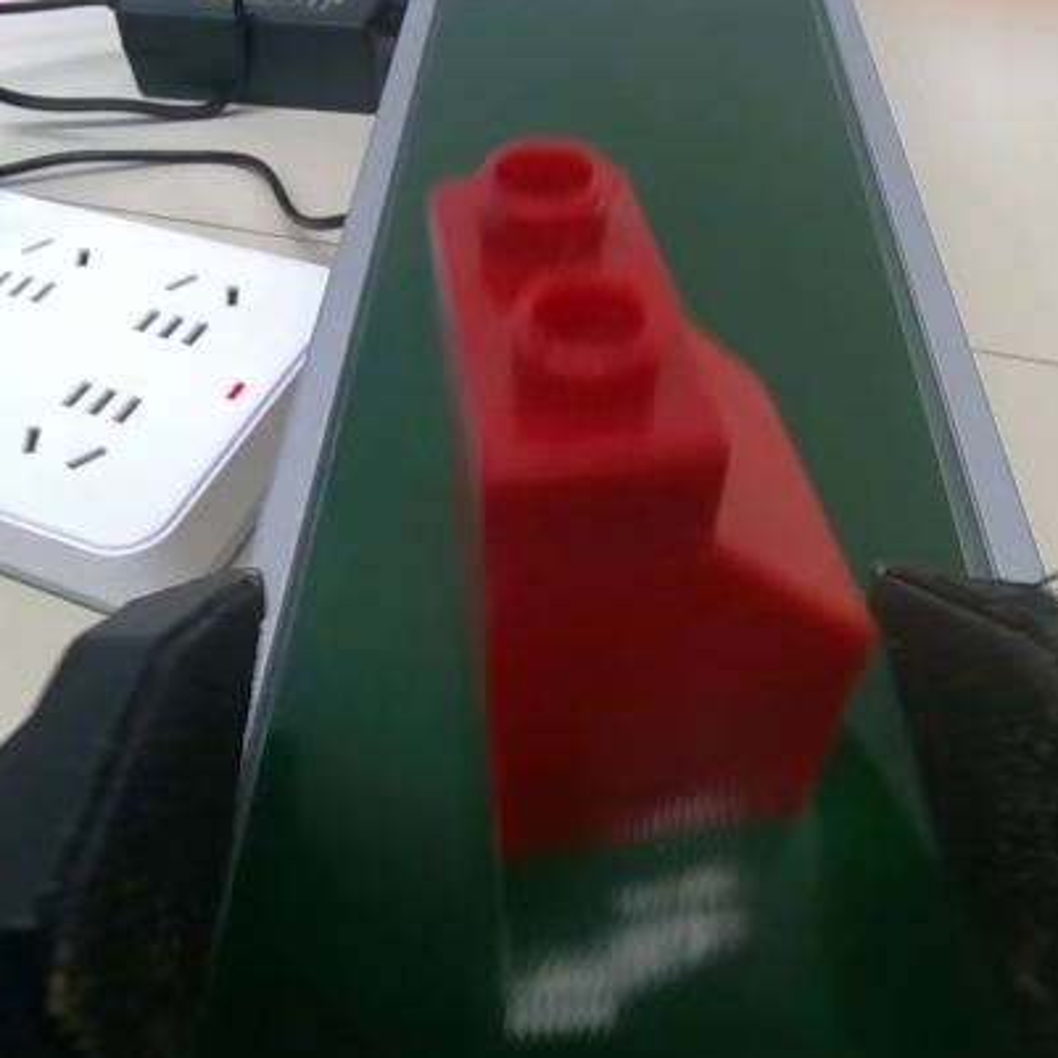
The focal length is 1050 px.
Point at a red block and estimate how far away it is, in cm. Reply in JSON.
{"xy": [671, 613], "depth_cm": 8.3}
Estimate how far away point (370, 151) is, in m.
0.183
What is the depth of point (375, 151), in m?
0.183
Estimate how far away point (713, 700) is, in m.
0.090
